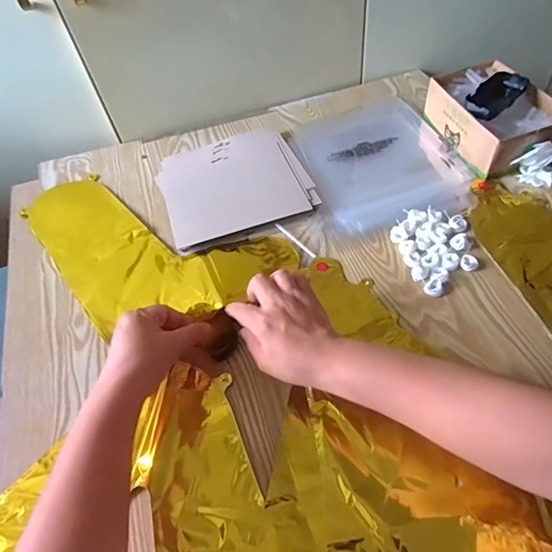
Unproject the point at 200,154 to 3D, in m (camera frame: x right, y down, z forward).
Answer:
(-0.121, -0.196, 0.685)

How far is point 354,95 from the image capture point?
79.5 cm

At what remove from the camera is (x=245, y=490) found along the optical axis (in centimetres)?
40.8

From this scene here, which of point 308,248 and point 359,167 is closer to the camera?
point 308,248

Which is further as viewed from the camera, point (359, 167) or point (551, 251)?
point (359, 167)

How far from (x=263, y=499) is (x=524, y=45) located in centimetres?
113.1

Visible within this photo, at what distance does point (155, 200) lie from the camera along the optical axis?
65.6cm

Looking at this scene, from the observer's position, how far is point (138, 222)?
62.6cm

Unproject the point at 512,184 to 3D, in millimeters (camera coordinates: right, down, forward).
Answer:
(349, -135, 614)

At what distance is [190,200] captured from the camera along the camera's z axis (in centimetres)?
62.9

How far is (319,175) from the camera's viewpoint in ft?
2.142

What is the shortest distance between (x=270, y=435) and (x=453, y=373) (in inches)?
7.72

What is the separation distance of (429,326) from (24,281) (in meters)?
0.530

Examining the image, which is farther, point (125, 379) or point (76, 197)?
point (76, 197)

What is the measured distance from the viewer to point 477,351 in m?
0.464

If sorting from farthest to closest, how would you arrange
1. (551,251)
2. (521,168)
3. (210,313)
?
(521,168) > (551,251) > (210,313)

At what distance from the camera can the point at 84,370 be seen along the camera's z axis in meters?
0.500

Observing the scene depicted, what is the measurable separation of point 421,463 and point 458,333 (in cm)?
15.2

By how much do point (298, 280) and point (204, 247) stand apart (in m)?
0.198

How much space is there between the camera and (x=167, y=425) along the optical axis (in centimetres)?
45.3

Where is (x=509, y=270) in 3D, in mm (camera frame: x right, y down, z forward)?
(293, -7, 525)

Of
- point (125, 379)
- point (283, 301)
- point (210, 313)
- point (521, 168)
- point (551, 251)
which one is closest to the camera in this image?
point (125, 379)

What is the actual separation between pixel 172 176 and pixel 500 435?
548 millimetres
